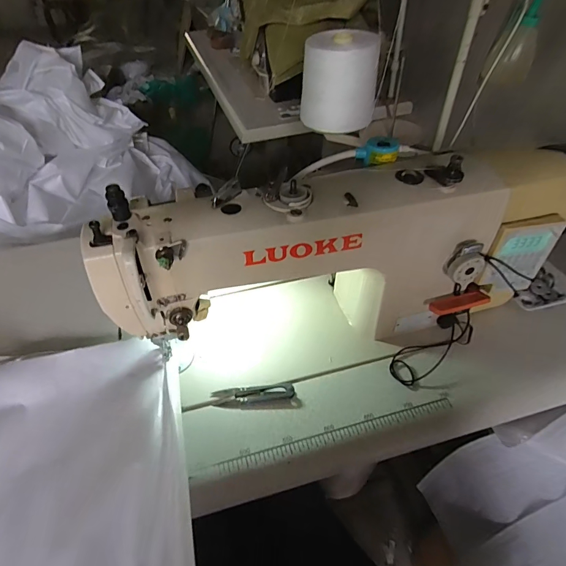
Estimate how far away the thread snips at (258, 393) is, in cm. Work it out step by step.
Endpoints: (210, 397), (294, 388)
Physical span ≈ 10.6 cm
Span in the image = √((294 − 210)² + (397 − 388)²) = 84 px
Focal length ≈ 380 px
Distance from the camera = focal length × physical span ÷ span in the image = 380 × 10.6 ÷ 84 = 48.0 cm
